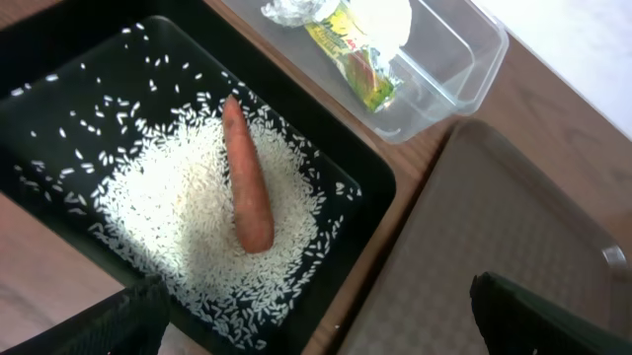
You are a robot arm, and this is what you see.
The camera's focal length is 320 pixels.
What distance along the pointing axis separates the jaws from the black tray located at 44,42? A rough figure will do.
Estimated 17 cm.
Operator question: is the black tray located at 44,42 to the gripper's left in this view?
yes
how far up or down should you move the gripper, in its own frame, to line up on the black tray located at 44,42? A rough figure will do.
It's 6 cm up.
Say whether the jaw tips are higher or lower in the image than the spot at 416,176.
The jaw tips are lower in the image.
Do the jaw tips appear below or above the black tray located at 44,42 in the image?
In the image, the jaw tips are below the black tray located at 44,42.
